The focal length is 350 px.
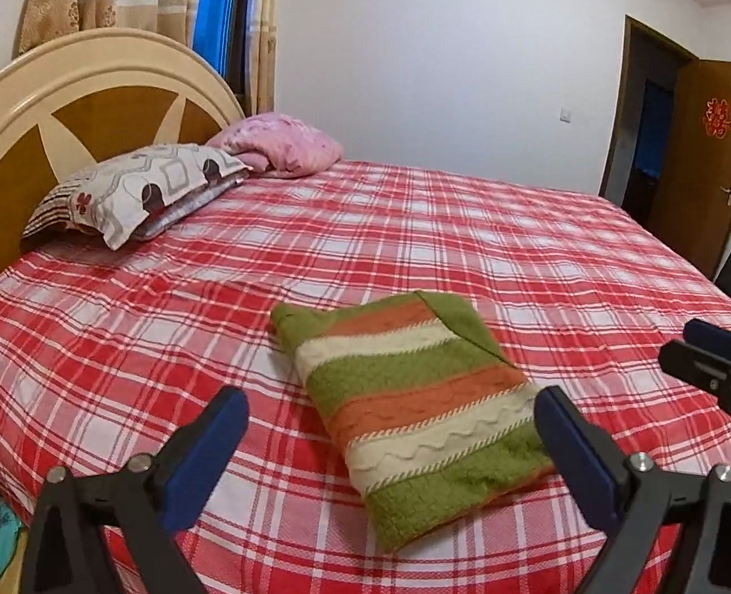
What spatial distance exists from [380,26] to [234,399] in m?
2.372

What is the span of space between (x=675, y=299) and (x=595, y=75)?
2.190 metres

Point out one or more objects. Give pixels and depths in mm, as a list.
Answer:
- red plaid bed (596,265): 672 mm

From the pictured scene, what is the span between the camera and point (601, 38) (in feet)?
5.061

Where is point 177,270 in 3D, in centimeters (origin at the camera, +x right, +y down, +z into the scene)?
(-32.0, -4.2, 52.5)

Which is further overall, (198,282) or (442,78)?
(442,78)

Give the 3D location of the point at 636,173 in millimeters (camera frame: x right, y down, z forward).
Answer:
(3447, -1573, 3226)

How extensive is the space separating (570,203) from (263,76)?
1.608 metres

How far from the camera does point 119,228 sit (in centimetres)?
48.3

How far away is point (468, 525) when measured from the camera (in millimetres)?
230

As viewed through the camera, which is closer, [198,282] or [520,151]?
[198,282]

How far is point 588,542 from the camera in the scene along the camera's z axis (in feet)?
0.643

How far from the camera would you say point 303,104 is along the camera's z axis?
1.977 meters

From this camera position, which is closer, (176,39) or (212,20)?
(176,39)

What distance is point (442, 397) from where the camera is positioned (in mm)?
293

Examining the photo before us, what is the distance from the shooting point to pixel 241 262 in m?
0.586

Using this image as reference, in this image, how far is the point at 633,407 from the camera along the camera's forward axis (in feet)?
1.040

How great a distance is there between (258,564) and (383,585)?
9.6 centimetres
